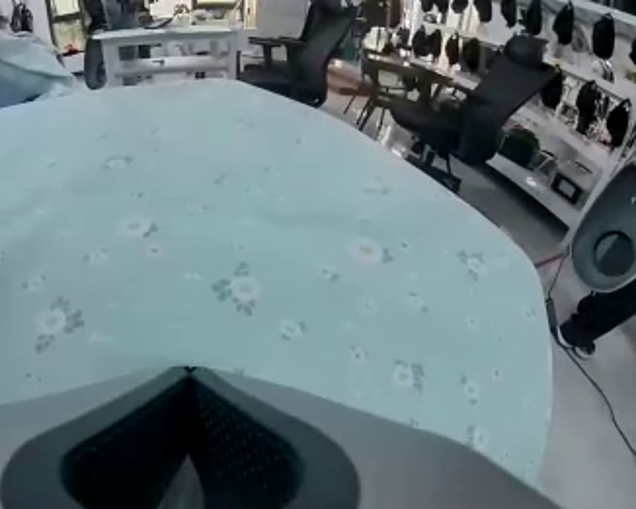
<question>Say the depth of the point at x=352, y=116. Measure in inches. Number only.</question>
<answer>119.7</answer>
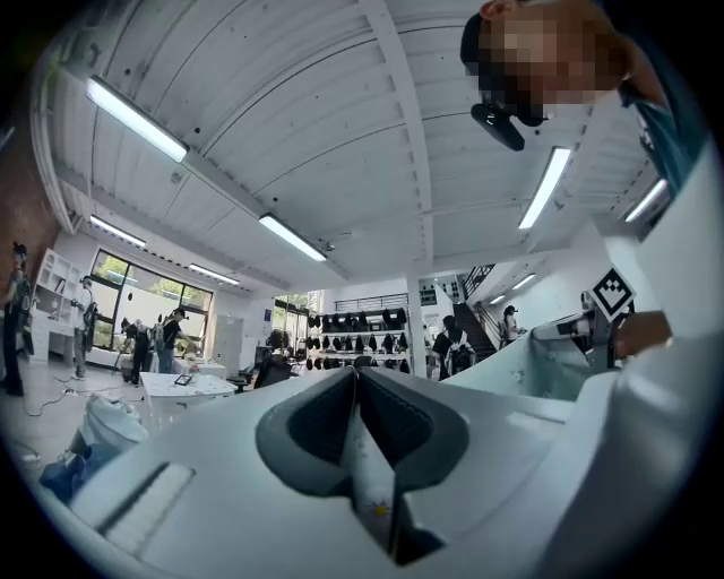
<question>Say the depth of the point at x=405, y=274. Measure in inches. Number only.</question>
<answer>139.3</answer>
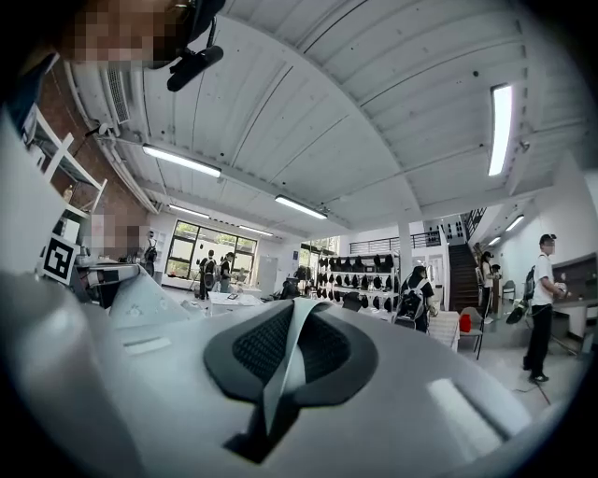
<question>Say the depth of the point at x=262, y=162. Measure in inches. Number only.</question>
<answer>81.0</answer>
